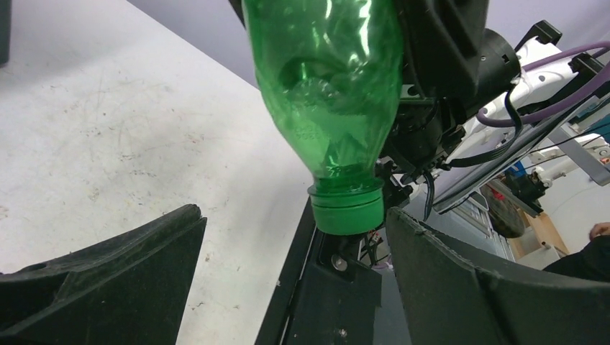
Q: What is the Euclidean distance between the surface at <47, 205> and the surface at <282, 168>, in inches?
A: Around 13.7 in.
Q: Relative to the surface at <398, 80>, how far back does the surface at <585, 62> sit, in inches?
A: Around 8.5 in.
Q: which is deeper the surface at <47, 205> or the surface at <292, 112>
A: The surface at <47, 205>.
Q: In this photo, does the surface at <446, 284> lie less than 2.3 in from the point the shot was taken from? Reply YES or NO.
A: NO.
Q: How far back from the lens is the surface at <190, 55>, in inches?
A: Around 25.9 in.
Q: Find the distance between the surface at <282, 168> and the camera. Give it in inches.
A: Around 22.9 in.
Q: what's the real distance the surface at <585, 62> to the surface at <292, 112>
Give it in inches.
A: Around 15.6 in.
